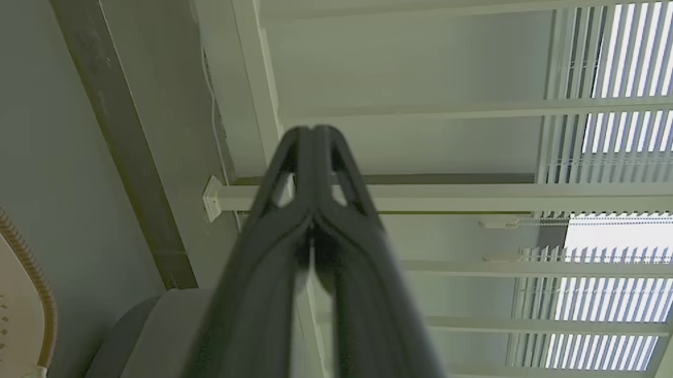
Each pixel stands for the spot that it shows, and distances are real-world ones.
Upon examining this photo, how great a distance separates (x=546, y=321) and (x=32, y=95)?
3.742ft

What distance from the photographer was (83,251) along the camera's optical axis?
737 millimetres

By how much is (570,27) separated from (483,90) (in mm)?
236

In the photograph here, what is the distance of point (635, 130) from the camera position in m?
0.958

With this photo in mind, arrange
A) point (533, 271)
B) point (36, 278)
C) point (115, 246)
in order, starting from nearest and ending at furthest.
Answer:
1. point (36, 278)
2. point (115, 246)
3. point (533, 271)

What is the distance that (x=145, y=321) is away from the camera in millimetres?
747

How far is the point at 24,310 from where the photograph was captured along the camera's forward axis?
0.479 m

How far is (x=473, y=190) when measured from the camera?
100.2 cm

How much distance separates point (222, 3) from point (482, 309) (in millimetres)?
909

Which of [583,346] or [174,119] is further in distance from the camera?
[583,346]

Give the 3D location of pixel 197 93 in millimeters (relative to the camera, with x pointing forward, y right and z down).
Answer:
(990, -283, -195)

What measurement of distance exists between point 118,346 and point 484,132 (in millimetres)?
799

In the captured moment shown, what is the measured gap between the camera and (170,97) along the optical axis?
2.831 feet

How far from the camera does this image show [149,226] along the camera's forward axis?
904 millimetres

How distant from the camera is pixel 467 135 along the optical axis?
1098 mm

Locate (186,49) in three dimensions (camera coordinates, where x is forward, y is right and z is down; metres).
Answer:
(0.925, -0.290, -0.268)

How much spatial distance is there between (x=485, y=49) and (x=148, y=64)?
640 millimetres

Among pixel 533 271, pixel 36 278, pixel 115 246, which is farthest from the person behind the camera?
pixel 533 271

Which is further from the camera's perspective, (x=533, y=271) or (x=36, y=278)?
(x=533, y=271)

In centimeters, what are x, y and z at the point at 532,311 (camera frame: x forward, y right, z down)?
(122.0, 43.8, 27.1)

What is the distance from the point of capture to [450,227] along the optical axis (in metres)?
1.161

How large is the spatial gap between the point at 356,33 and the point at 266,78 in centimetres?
26.8
